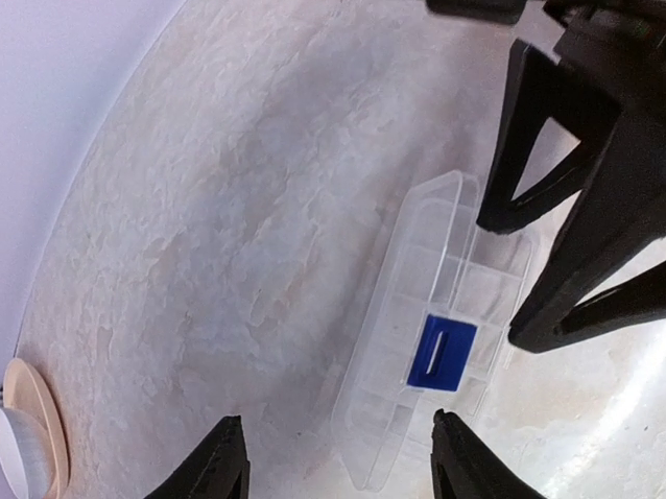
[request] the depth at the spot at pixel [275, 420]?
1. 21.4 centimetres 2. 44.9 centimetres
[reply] 1
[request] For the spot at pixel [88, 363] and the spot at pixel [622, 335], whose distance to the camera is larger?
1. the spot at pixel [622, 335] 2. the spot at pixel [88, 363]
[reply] 2
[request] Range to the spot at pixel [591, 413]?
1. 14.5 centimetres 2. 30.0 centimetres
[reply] 1
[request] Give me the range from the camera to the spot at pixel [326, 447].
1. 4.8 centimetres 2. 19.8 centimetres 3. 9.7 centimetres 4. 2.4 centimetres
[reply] 2
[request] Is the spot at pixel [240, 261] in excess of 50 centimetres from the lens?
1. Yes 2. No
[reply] 2
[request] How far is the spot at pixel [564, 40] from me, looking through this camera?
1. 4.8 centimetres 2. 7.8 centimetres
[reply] 2
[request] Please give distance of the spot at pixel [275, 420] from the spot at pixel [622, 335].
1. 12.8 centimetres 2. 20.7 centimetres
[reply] 2
